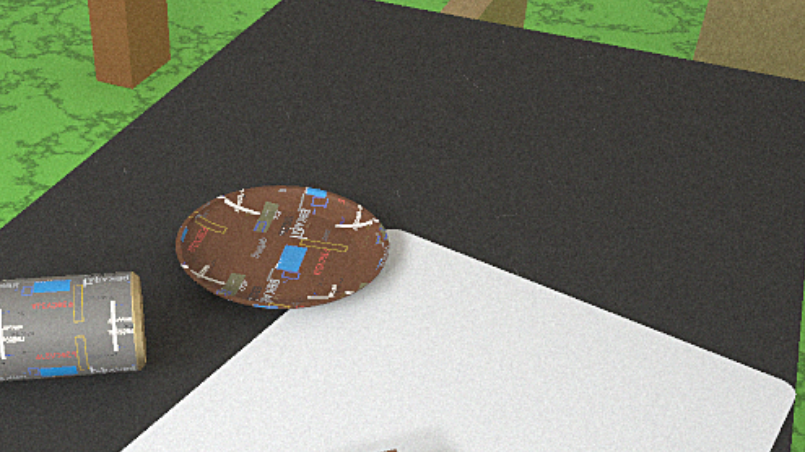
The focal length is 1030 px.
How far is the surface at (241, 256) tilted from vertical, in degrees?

About 90 degrees

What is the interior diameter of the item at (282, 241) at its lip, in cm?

About 15.7 centimeters

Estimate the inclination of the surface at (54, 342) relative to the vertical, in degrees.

About 22 degrees

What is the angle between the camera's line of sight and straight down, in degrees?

About 57 degrees

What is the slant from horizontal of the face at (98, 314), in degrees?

About 41 degrees

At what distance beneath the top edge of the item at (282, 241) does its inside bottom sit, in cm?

About 1.0 centimeters

